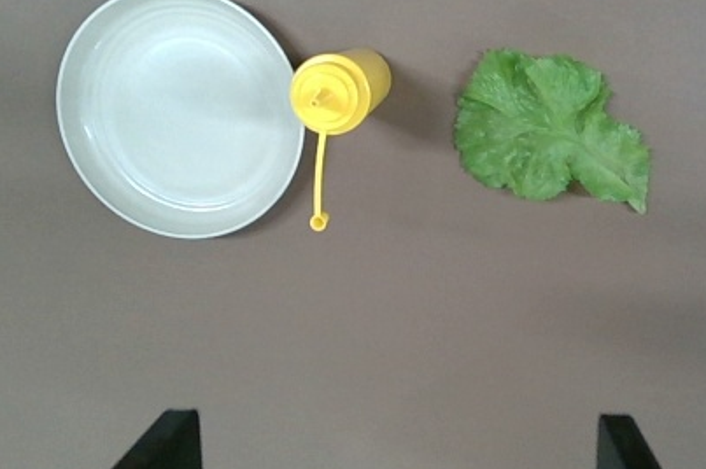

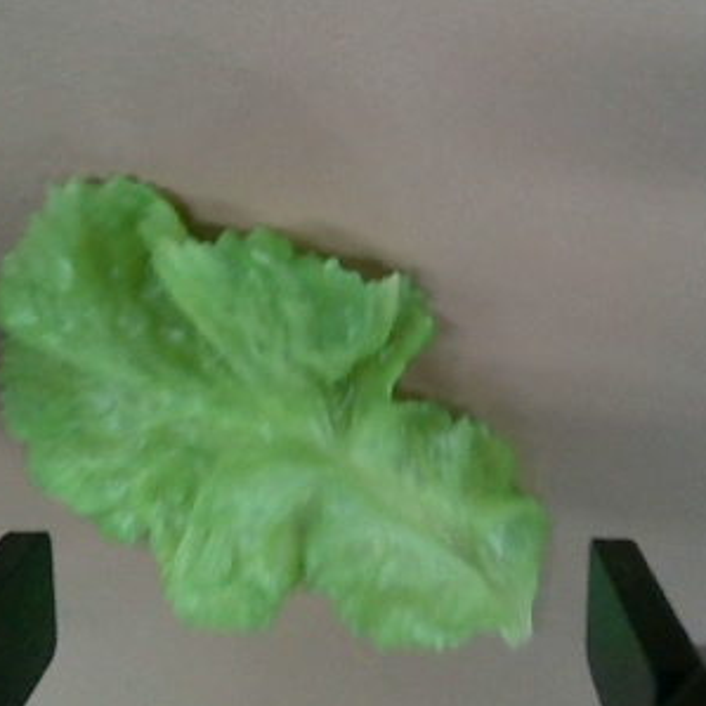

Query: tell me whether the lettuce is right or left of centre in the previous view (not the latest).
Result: right
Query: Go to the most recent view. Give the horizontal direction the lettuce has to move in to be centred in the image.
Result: right
